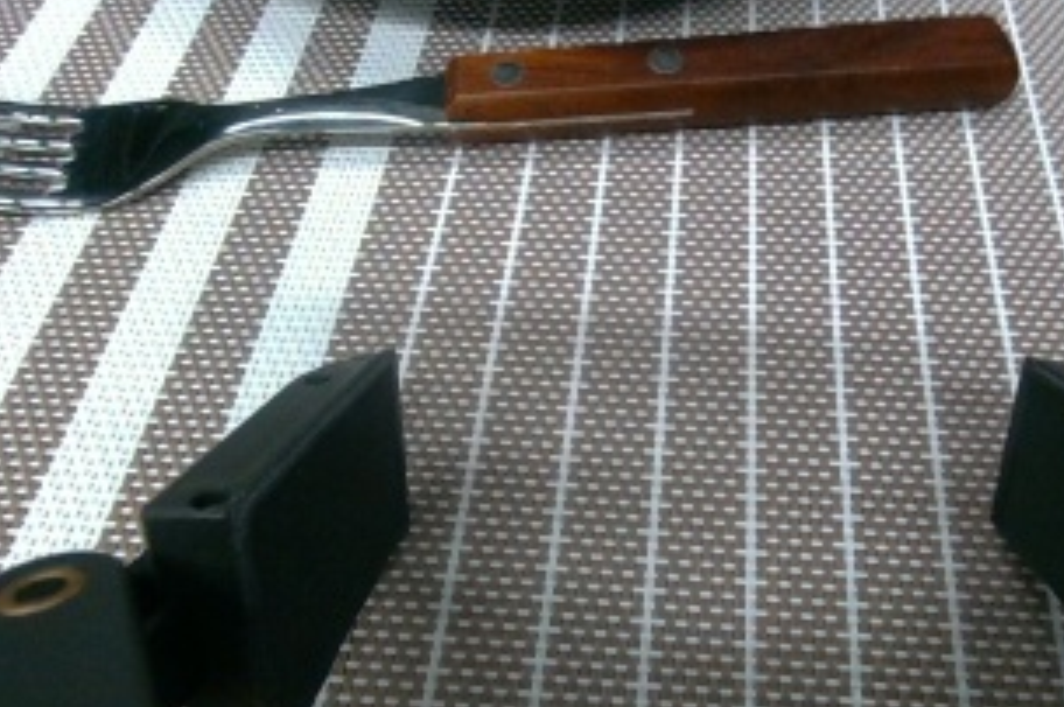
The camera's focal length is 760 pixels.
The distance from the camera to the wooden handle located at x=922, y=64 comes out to 13 centimetres.
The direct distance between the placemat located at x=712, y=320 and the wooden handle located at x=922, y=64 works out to 6 centimetres.
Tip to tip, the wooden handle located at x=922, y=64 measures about 10 centimetres.
